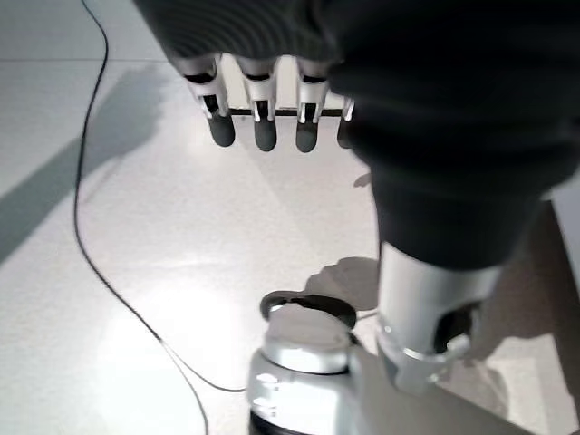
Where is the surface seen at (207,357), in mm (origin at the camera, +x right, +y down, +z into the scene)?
(-152, 224, 535)

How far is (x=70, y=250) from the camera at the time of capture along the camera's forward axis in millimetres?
588

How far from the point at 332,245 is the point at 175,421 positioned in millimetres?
441

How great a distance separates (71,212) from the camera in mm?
608

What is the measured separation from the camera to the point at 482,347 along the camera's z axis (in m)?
0.52

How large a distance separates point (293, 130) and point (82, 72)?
21.22 inches

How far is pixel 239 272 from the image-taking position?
1.892 ft

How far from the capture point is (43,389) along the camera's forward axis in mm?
526

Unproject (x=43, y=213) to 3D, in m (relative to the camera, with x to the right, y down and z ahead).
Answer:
(-0.525, -0.059, 0.608)

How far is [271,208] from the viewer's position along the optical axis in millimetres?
609

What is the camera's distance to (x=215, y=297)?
56.5 centimetres

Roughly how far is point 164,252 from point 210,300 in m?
0.14

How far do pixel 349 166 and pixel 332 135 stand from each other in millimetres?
87

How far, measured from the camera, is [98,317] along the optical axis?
557mm

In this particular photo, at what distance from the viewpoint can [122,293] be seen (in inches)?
22.37

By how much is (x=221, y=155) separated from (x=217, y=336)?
15.60 inches

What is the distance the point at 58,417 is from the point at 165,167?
525 millimetres

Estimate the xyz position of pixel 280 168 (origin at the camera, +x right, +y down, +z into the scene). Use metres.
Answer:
(-0.013, -0.166, 0.633)
